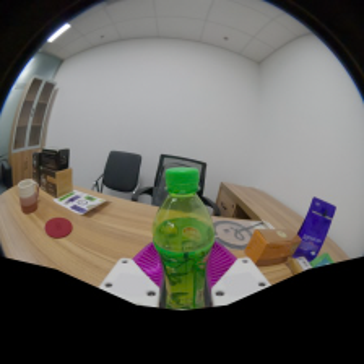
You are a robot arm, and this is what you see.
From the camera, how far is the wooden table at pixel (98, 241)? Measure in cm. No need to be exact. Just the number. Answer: 25
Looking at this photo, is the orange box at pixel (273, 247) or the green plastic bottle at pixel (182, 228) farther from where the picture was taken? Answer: orange box
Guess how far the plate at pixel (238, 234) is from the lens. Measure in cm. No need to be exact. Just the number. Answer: 40
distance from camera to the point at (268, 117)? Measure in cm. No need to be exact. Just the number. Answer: 122
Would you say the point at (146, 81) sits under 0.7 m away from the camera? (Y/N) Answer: N
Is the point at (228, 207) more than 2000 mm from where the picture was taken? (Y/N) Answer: N
